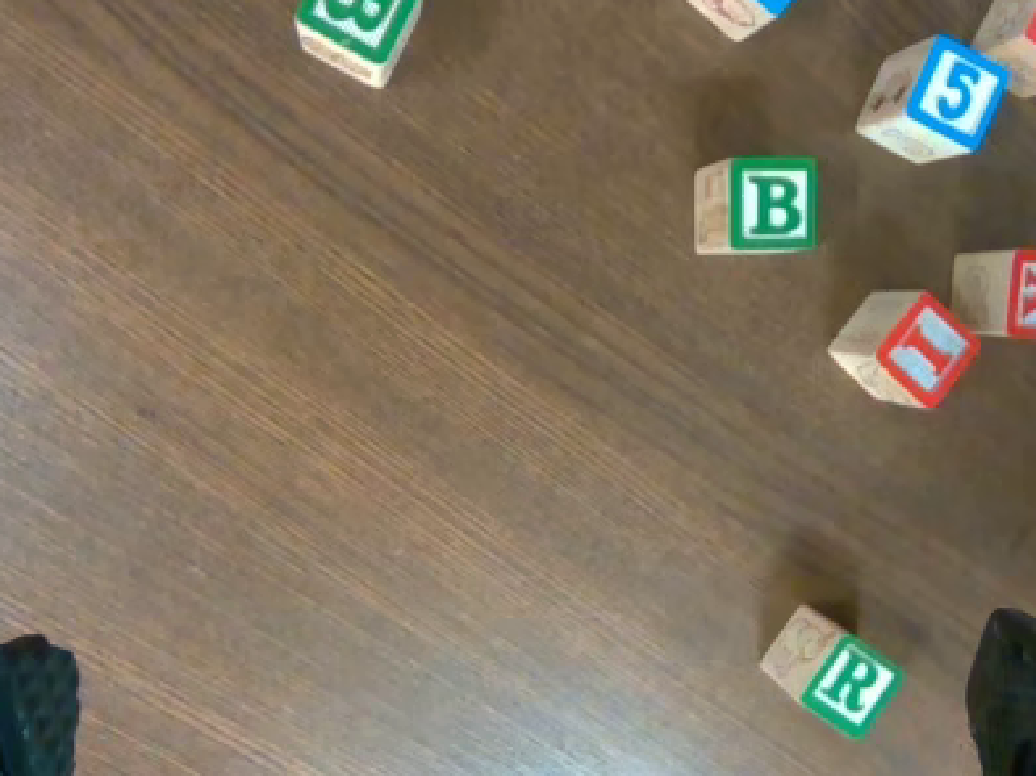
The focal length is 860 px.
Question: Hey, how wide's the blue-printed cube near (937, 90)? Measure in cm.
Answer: It's about 4.2cm across.

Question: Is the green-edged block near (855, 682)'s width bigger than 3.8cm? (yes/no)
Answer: no

